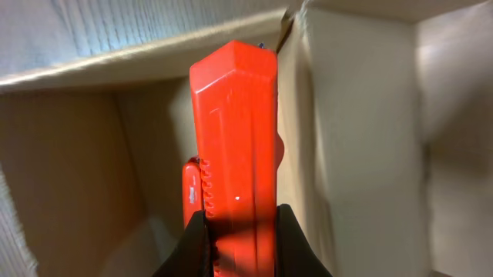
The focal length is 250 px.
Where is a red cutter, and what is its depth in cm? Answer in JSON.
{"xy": [233, 77], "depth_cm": 6.9}
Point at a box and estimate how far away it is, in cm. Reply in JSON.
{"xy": [360, 131], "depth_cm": 19.1}
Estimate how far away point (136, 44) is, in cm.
19.3
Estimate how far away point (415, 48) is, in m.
0.177
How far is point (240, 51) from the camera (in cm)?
7.0
